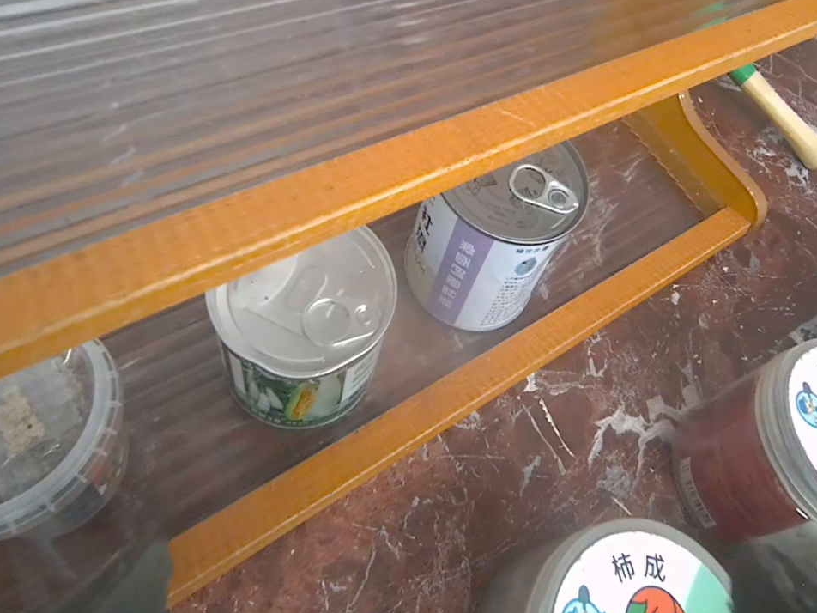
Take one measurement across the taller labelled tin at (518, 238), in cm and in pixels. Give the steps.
Actual span ~ 9.8 cm
Endpoints: (409, 286), (585, 210)
Span in pixels = sqrt((585 - 409)**2 + (286 - 210)**2) = 192 px
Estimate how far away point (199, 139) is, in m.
0.170
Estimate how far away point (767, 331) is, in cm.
38.2
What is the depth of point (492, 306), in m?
0.293
